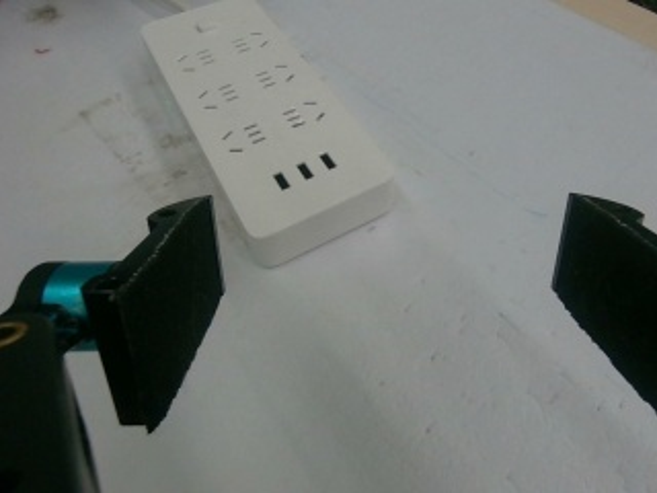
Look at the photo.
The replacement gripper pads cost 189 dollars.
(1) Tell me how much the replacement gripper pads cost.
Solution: The replacement gripper pads cost 189 dollars.
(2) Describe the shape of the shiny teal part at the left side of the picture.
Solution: The teal part is cylindrical.
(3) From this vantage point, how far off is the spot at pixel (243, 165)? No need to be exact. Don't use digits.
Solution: Twenty-five centimetres
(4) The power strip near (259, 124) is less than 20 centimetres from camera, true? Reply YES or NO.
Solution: NO
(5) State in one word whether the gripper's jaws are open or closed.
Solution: Open
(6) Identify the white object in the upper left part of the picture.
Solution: It is a power strip with several outlets and three USB ports.
